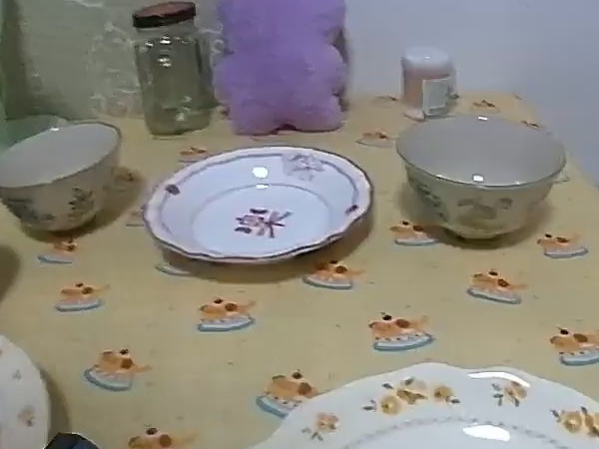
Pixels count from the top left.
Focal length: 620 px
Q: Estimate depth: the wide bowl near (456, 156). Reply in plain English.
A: 49.3 cm, roughly.
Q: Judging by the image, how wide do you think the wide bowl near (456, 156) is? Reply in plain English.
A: It measures about 10.1 cm.
